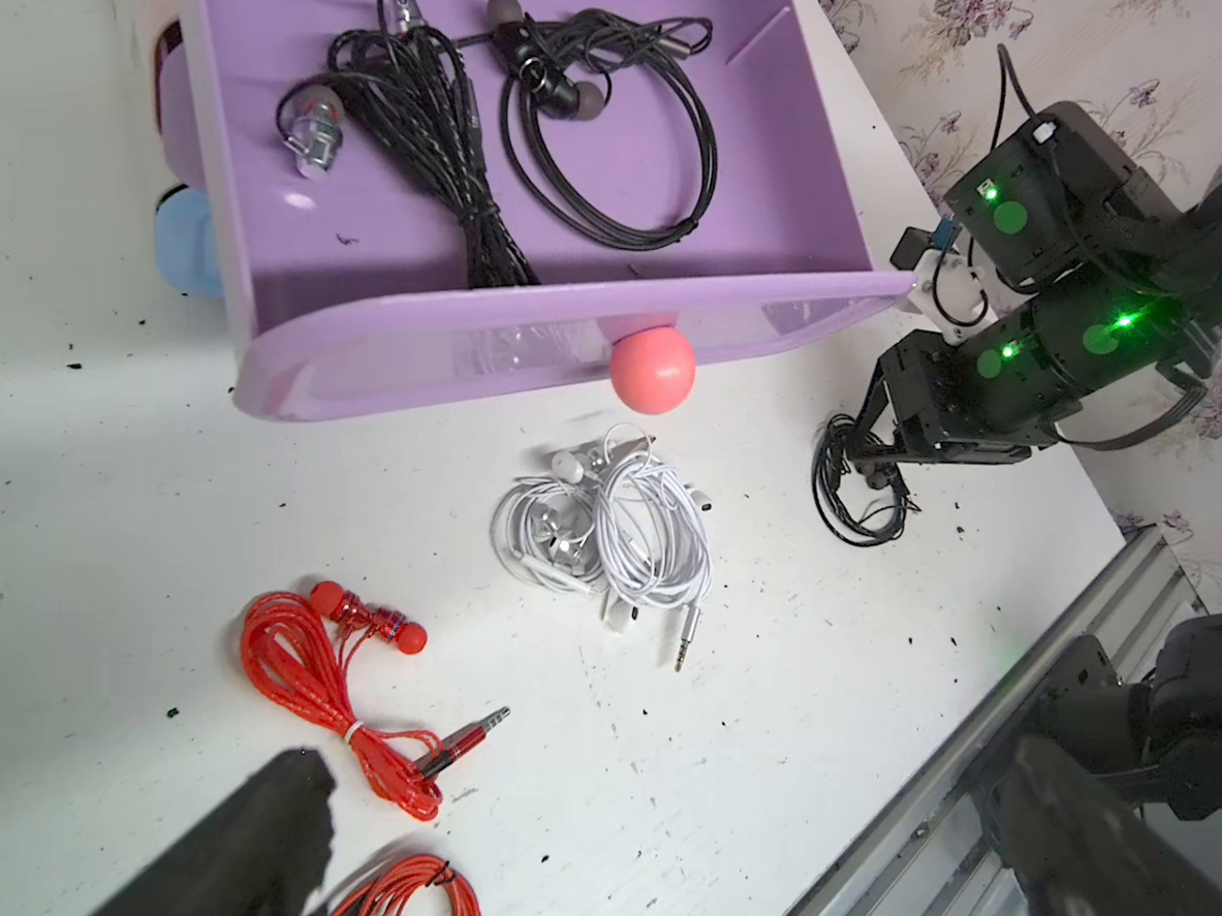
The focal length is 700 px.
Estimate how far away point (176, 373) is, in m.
0.283
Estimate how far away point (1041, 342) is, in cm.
34.8
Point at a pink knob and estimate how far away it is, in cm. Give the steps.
Location: (650, 358)
Edges: (614, 384), (694, 358)
Span in pixels = √((694 - 614)² + (384 - 358)²) = 84 px
True span ≈ 2.3 cm
Depth = focal length · true span / span in pixels = 700 · 2.3 / 84 = 19.2 cm
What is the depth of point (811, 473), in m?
0.458
